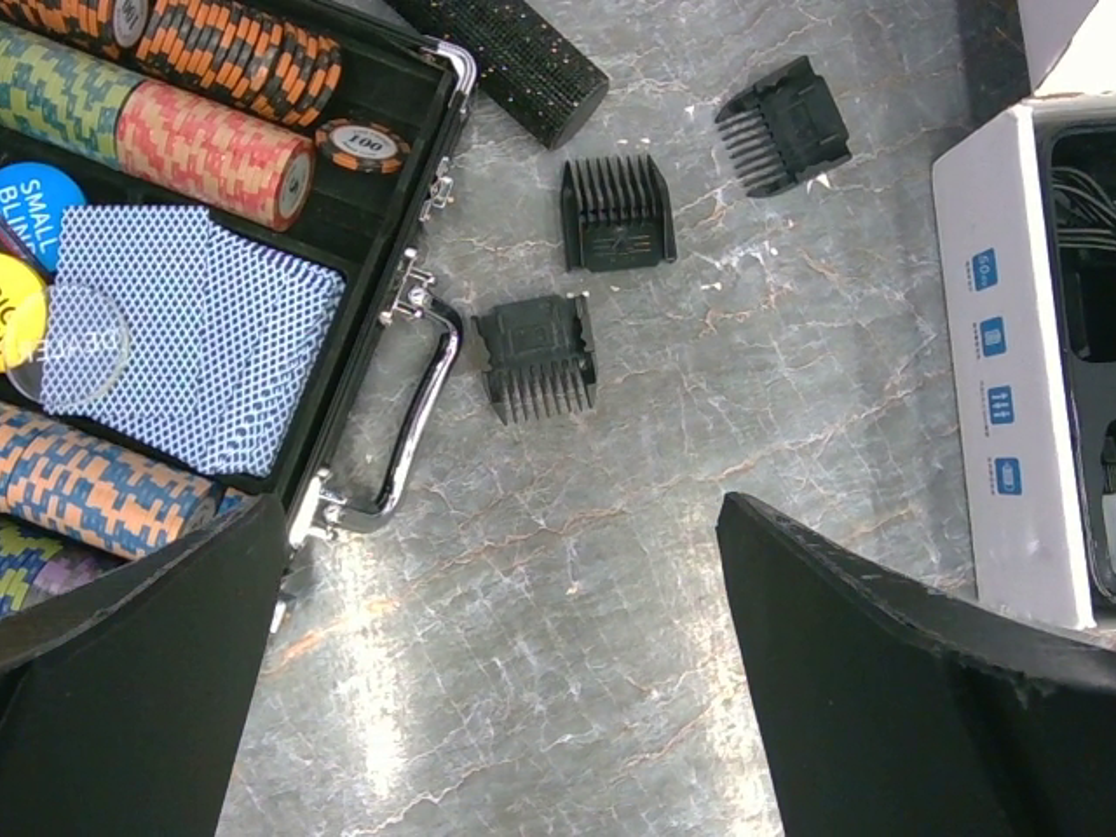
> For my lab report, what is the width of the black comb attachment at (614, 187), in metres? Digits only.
0.048
